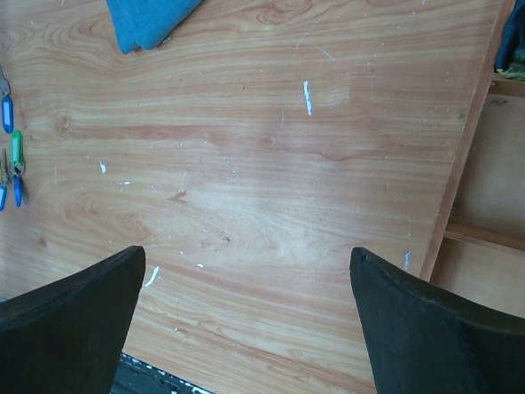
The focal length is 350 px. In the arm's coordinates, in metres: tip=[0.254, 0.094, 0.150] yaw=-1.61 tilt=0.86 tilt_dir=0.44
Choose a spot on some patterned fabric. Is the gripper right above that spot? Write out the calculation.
Patterned fabric: pixel (522, 52)
Going straight down, the gripper lands at: (336, 216)
Gap right in the image ≈ 0.103 m
Gap up in the image ≈ 0.092 m
Image right, in the arm's axes = (cos(yaw), sin(yaw)) = (cos(-1.61), sin(-1.61)) = (-0.039, -0.999)
Image up, in the arm's axes = (-sin(yaw), cos(yaw)) = (0.999, -0.039)
Move = gap right × image right + gap up × image up = 0.103 × (-0.039, -0.999) + 0.092 × (0.999, -0.039) = (0.088, -0.106) m
Goal = tip + move = (0.254, 0.094) + (0.088, -0.106) = (0.342, -0.012) m
Length of the move = √(0.088² + (-0.106)²) = 0.138 m
Lined up (within 0.02 m)? 0.138 ≥ 0.02, so no
